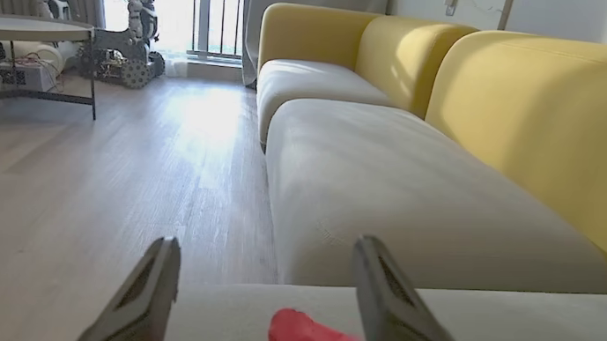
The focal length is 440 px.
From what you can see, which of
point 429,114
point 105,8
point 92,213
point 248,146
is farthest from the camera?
point 105,8

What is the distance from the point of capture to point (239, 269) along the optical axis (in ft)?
3.798

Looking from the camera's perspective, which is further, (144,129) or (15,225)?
(144,129)

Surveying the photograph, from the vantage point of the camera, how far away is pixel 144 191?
4.913ft

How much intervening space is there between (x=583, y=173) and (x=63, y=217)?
1.335m

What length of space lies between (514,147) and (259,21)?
8.773 feet

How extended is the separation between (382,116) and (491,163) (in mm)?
380

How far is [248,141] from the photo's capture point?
213.9 centimetres

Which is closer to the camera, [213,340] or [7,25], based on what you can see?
[213,340]

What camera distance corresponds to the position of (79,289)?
3.238ft

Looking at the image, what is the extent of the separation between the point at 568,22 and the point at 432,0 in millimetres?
1125

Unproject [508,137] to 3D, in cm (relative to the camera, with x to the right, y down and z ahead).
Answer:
(50.0, -7.9, 112.7)

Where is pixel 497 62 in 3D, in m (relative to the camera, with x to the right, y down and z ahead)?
(0.533, -0.301, 1.274)

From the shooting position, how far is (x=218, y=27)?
11.916 ft

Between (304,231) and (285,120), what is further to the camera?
(285,120)

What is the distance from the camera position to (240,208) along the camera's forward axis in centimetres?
147.6

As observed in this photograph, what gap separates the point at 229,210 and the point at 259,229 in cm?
15.2

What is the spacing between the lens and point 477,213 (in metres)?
0.838

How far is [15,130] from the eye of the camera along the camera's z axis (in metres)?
1.882

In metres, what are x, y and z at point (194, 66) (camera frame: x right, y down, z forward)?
(-0.901, -0.851, 3.521)

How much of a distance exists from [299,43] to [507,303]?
7.866 feet

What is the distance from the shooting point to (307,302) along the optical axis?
0.516m

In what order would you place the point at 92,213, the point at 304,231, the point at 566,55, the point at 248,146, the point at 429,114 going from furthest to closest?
the point at 248,146, the point at 429,114, the point at 92,213, the point at 566,55, the point at 304,231
